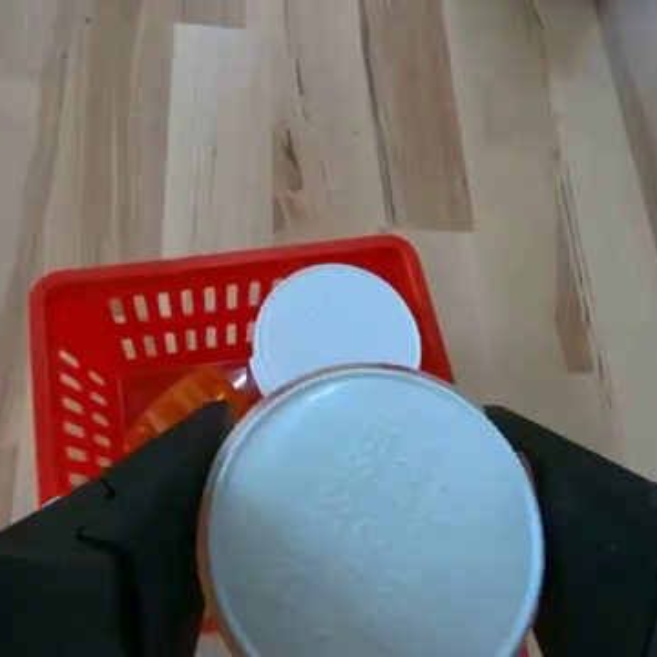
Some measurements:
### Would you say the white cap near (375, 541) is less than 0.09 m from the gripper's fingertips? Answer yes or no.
yes

